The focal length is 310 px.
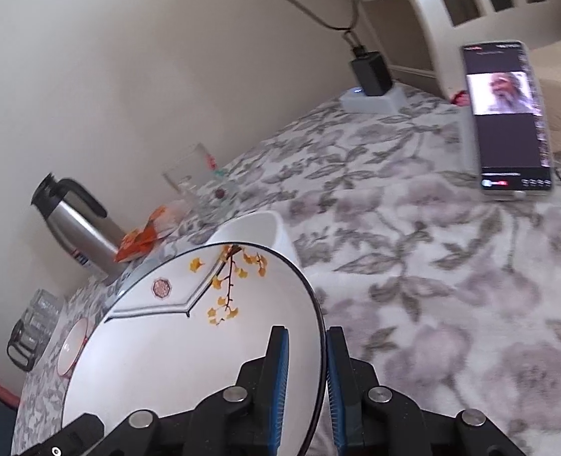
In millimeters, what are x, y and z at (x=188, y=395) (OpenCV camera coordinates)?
(-60, 104, 168)

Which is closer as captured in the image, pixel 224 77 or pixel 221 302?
pixel 221 302

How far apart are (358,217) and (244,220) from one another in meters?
0.119

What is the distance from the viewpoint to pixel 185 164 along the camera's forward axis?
1.448ft

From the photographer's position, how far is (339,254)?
0.961ft

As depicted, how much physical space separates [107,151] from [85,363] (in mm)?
583

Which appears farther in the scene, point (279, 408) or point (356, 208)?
point (356, 208)

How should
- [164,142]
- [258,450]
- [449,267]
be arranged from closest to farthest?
1. [258,450]
2. [449,267]
3. [164,142]

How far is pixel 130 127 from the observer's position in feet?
1.970

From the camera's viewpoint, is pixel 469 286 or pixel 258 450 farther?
pixel 469 286

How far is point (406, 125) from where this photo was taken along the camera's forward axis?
0.388 metres

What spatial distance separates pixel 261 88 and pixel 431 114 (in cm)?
36.8

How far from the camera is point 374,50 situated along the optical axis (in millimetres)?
579

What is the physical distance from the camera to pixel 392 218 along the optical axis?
285 mm

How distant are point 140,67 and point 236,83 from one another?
21.3cm

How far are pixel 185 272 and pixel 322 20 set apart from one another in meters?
0.598

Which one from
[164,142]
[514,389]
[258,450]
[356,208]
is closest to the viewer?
[258,450]

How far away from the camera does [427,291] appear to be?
213mm

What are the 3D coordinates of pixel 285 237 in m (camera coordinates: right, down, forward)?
(0.004, 0.008, 0.273)

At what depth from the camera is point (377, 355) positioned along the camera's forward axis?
203 mm

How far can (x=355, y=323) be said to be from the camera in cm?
23.3

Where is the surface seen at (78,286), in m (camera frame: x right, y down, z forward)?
(-0.621, 0.163, 0.782)

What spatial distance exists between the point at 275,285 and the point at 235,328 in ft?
0.132
